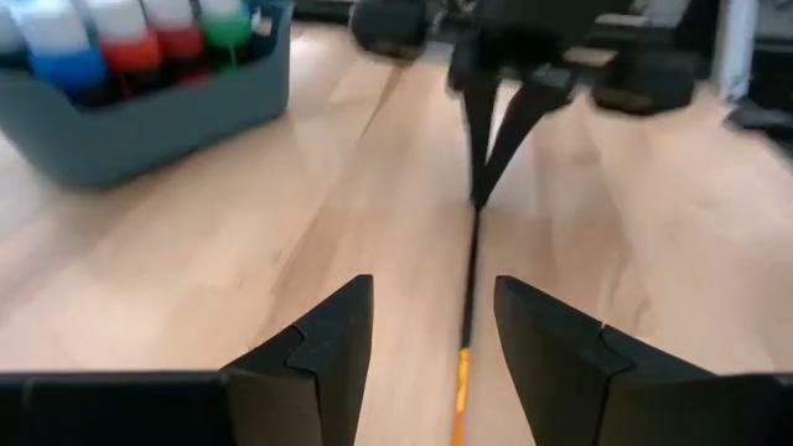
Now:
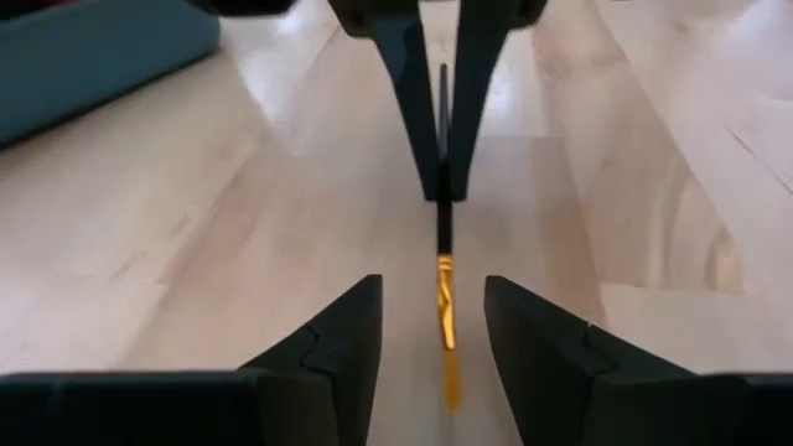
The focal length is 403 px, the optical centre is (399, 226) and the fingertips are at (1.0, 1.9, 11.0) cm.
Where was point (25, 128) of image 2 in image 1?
[148, 164]
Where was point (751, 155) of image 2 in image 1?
[676, 245]
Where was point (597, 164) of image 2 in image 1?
[569, 244]
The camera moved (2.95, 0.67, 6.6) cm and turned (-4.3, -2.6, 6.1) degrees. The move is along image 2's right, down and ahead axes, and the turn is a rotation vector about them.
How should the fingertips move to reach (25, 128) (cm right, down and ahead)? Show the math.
Match in image 1: (148, 164)
Lens distortion: small
Corrected for the turn = (148, 164) rotated by (4.3, 2.6, -6.1) degrees = (163, 161)
Disparity in x = 163 - 25 = 138 px
Pixels from centre = 163 - 399 = -236 px
Depth = (focal length · move right - pixels from centre · move ahead) / disparity = (403 · 2.95 - (-236) · 6.6) / 138 = (1188.85 - (-1557.6)) / 138 = 2746.45 / 138 = 19.9 cm
Right of the camera ≈ -18.8 cm
Down from the camera ≈ -4.9 cm
From the fingertips = (right, down, depth) - fingertips = (-18.8, -4.9, 19.9) - (1.0, 1.9, 11.0) = (-19.8, -6.8, 8.9) cm
Between the fingers? no
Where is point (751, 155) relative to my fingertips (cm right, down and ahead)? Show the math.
Match in image 1: (676, 245)
Lens distortion: small
Corrected for the turn = (676, 245) rotated by (4.3, 2.6, -6.1) degrees = (703, 183)
Disparity in x = 703 - 751 = -48 px
Pixels from centre = 703 - 399 = 304 px
Depth = (focal length · move right - pixels from centre · move ahead) / disparity = (403 · 2.95 - 304 · 6.6) / (-48) = (1188.85 - 2006.4) / (-48) = -817.55 / (-48) = 17.0 cm
Right of the camera ≈ 15.1 cm
Down from the camera ≈ -3.1 cm
From the fingertips = (right, down, depth) - fingertips = (15.1, -3.1, 17.0) - (1.0, 1.9, 11.0) = (14.1, -5.0, 6.0) cm
Between the fingers? no
